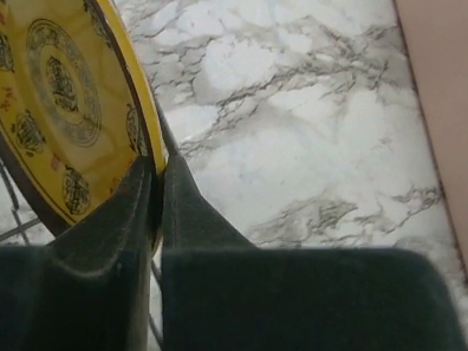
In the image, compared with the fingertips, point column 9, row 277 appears lower.
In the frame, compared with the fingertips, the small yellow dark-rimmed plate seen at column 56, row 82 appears higher.
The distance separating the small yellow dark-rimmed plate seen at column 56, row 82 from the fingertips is 7 cm.
